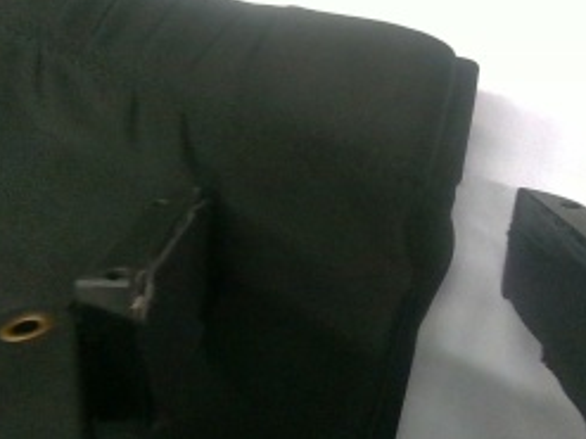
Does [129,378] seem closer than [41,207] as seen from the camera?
Yes

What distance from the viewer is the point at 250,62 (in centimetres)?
11.1

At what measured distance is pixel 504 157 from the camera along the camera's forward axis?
11.2 cm

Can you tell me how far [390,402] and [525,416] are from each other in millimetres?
29

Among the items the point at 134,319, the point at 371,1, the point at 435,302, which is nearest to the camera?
the point at 134,319

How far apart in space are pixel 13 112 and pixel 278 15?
0.070 metres

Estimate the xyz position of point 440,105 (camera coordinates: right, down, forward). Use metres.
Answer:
(0.027, -0.021, 0.093)

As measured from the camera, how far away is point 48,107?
126 millimetres

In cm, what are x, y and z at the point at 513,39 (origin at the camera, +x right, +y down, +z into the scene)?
(5.5, -4.5, 12.4)

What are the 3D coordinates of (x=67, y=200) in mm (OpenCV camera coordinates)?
(-49, -4, 114)

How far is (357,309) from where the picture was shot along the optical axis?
89mm

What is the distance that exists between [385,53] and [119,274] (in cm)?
6.4

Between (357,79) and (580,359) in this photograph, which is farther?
(357,79)

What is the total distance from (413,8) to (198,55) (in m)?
0.058

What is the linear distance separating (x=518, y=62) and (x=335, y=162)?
60 millimetres

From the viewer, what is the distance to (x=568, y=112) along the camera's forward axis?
0.376 feet

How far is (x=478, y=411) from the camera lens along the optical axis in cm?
9.7

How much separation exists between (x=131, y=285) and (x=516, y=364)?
2.87 inches

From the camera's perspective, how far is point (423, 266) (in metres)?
0.087

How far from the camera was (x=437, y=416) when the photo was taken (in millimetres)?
98

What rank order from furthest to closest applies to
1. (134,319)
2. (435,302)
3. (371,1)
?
(371,1), (435,302), (134,319)

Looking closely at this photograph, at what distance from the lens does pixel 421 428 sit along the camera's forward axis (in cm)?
9.8
